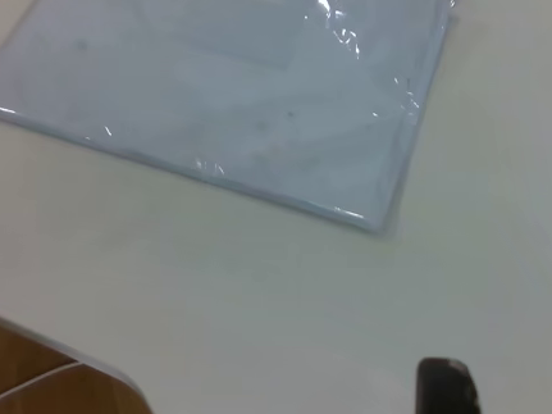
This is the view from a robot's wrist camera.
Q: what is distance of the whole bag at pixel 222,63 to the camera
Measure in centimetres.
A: 60.4 cm
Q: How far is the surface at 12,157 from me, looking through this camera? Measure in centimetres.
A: 55.8 cm
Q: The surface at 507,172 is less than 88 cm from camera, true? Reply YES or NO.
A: YES
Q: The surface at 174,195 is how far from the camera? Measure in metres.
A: 0.543 m
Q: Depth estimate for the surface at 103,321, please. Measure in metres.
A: 0.495 m
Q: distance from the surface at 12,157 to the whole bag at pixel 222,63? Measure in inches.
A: 6.6 in
